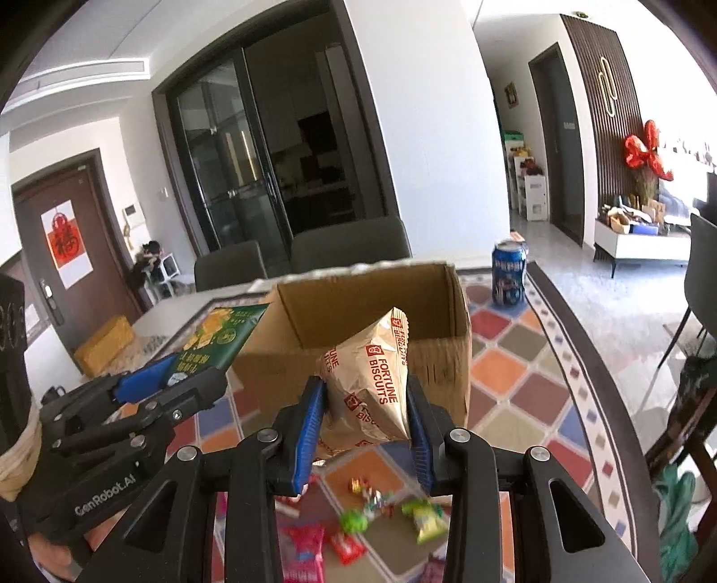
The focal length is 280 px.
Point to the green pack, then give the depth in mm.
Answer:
(220, 332), 156 mm

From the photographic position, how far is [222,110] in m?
1.310

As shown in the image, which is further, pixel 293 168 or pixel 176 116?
pixel 293 168

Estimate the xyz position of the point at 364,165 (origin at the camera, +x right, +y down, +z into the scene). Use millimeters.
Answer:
(11, -831, 1454)

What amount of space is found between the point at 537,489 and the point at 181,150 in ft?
7.670

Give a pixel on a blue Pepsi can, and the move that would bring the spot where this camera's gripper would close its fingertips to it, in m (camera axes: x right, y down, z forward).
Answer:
(509, 273), offset (0.243, -0.095, 0.283)

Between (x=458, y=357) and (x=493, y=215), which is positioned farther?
(x=493, y=215)

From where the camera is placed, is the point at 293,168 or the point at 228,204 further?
the point at 293,168

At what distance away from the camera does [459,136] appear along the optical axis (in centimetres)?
111.0

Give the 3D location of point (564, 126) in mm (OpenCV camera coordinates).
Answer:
(2224, -2015, 1918)

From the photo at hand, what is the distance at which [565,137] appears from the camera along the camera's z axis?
6.578ft

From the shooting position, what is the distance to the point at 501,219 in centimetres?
129.6

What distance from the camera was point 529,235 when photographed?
2.570 meters

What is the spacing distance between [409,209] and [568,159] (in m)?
2.459

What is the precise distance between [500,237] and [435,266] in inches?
50.72

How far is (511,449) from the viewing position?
0.237 m

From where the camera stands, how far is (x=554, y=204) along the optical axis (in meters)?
2.612

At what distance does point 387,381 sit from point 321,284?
265 mm

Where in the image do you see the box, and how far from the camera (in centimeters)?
(430, 358), 20.0 centimeters

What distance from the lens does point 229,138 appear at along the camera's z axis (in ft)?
4.680
